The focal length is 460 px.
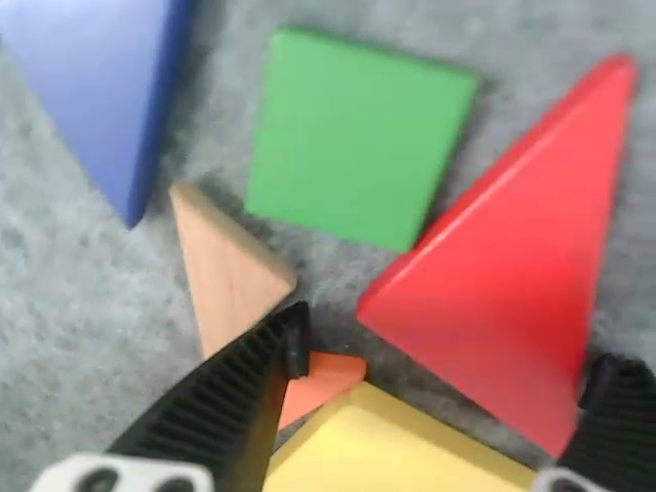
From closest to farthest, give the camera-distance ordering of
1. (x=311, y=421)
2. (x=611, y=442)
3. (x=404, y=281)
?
(x=611, y=442) → (x=404, y=281) → (x=311, y=421)

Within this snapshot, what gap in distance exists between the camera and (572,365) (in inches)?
4.10

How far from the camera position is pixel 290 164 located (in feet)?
0.302

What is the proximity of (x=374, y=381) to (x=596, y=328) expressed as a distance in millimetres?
56

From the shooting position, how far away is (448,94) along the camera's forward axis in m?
0.082

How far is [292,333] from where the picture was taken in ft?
0.361

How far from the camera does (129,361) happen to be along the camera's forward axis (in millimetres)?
137

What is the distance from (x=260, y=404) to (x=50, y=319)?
7.8cm

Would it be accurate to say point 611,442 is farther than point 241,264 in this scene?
No

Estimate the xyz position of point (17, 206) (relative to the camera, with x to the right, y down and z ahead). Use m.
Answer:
(-0.075, -0.008, 0.115)

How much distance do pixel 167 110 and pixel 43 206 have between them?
4.6 cm

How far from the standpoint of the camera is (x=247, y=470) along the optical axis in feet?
0.276

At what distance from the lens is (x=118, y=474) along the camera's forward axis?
0.230ft

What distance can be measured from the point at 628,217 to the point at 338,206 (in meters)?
0.060

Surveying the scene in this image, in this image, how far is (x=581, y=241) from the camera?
9.0 cm

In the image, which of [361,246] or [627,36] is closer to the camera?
[627,36]

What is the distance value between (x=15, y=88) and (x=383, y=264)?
0.089 metres

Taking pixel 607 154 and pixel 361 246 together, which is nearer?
pixel 607 154

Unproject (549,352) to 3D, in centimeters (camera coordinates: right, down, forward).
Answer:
(5.0, 2.5, 10.3)

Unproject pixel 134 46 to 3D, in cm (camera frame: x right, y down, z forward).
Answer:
(-3.4, -3.5, 8.4)

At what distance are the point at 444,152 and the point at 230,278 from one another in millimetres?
55

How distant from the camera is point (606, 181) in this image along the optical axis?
8.4 centimetres

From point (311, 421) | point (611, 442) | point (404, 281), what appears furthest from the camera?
point (311, 421)
